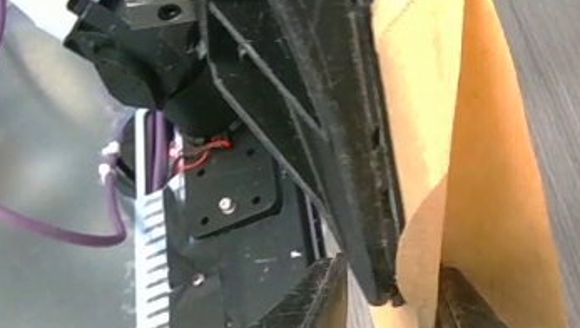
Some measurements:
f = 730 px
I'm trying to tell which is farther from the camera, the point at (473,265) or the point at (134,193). The point at (134,193)
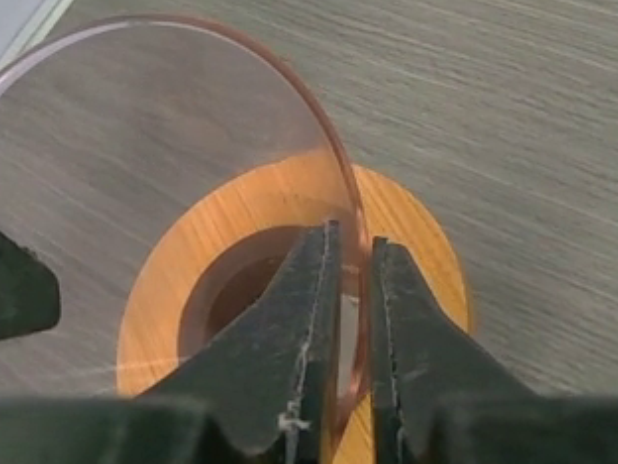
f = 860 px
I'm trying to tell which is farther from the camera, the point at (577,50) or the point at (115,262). The point at (577,50)
